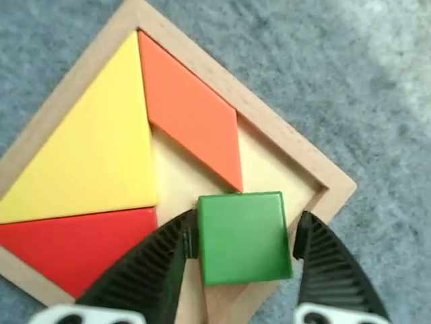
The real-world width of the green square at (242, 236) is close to 3 cm.
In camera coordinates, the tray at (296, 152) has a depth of 13 cm.
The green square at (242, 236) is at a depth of 12 cm.
